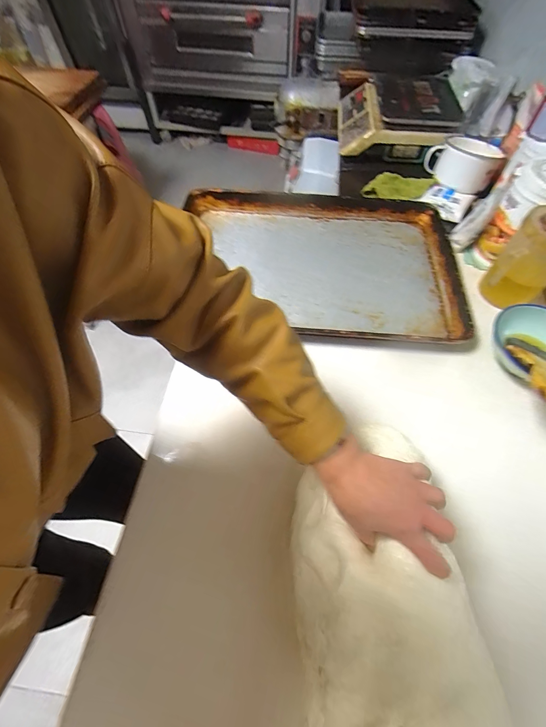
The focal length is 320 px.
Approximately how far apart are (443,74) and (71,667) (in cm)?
224.0

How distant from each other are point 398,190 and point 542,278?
437 mm

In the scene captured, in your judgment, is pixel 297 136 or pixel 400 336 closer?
pixel 400 336

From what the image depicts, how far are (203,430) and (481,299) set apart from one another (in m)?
0.645

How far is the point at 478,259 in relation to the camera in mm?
726

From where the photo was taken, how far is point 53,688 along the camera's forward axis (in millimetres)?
968

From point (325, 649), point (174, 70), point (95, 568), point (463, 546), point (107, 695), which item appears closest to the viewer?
point (325, 649)

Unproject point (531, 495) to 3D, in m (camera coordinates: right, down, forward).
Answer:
(0.400, 0.204, 0.491)

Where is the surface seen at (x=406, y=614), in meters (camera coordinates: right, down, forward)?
(0.125, 0.235, 0.297)

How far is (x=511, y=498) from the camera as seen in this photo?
19.18 inches

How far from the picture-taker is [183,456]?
50.6 centimetres

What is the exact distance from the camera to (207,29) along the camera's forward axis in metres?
1.882

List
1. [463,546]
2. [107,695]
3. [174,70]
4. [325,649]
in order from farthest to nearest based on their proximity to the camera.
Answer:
1. [174,70]
2. [463,546]
3. [107,695]
4. [325,649]

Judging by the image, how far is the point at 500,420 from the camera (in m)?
0.540

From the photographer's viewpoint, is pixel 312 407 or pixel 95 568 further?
pixel 95 568

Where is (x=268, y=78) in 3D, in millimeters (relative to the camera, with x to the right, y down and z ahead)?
(-26, -1805, 2008)

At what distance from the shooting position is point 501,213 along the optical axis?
63.9 cm

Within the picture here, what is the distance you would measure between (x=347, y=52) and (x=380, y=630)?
5.717ft

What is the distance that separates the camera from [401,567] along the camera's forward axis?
0.308 m

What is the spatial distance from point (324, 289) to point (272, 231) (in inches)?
8.75

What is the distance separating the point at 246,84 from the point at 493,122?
1.834 meters

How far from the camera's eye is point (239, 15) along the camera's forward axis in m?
1.754

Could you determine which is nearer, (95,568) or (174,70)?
(95,568)
